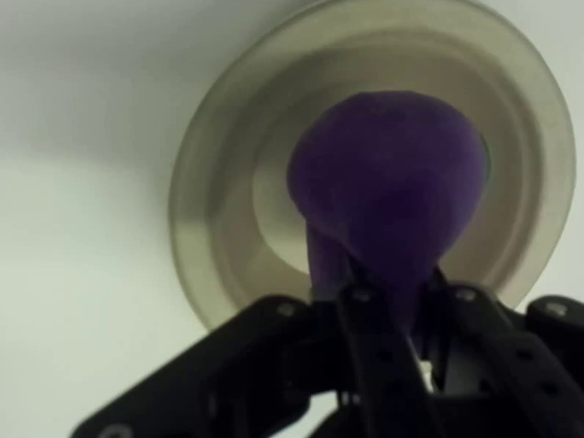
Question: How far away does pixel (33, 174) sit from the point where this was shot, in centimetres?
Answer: 19.8 centimetres

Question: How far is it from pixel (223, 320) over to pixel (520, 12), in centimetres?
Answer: 17.3 centimetres

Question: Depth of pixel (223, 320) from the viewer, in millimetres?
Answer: 197 millimetres

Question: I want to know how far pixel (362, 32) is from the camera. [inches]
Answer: 7.0 inches

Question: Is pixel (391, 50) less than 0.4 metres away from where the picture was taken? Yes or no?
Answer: yes

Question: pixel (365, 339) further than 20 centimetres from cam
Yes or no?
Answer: no

